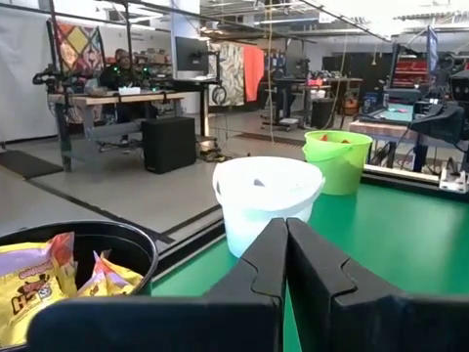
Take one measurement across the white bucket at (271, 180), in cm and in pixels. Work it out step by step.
Real size ≈ 13.3 cm
Edges: (223, 211), (322, 185)
Size in the image = sqrt((322 - 223)^2 + (211 - 185)^2) = 102 px
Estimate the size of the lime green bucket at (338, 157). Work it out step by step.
Real size ≈ 12.0 cm
Edges: (306, 159), (362, 166)
Size in the image = sqrt((362 - 306)^2 + (166 - 159)^2) = 56 px
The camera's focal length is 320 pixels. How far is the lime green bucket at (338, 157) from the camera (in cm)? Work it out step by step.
Depth = focal length * real size / size in the image = 320 * 12.0 / 56 = 68.6 cm
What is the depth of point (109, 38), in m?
4.446
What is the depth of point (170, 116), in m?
3.956
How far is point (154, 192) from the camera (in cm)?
307.9
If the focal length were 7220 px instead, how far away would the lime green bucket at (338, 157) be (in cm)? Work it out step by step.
Depth = focal length * real size / size in the image = 7220 * 12.0 / 56 = 1547.1 cm
